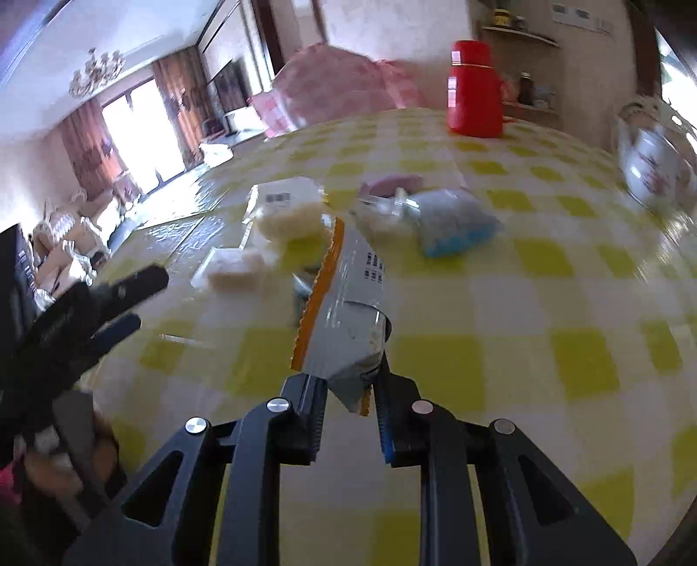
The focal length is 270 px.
How far does the pink packet at pixel (397, 183) lie from the point of view of this shot?
(A) 0.283 metres
(B) 0.868 metres
(C) 0.496 metres
(D) 0.162 metres
Answer: (A) 0.283 metres
Identify whichever of the yellow-checked tablecloth at pixel (479, 348) and the blue-and-white bag at pixel (453, 222) lies farther from the camera.
(A) the yellow-checked tablecloth
(B) the blue-and-white bag
Answer: (B) the blue-and-white bag
Distance, the small pale packet at pixel (231, 266) to the red thermos at pixel (475, 92)?
(A) 0.565 metres
(B) 2.631 metres
(C) 1.219 metres
Answer: (A) 0.565 metres
Please estimate how far the pink packet at pixel (397, 183) lies from the blue-and-white bag at pixel (453, 222).
(A) 0.108 metres
(B) 0.231 metres
Answer: (A) 0.108 metres
What is the distance between the camera and the small pale packet at pixel (231, 266)?
(A) 0.106 metres
(B) 0.473 metres
(C) 0.224 metres
Answer: (C) 0.224 metres
Now determine: the red thermos at pixel (475, 92) or the white cracker bag at pixel (288, 209), which is farther from the camera?
(A) the red thermos
(B) the white cracker bag
Answer: (A) the red thermos
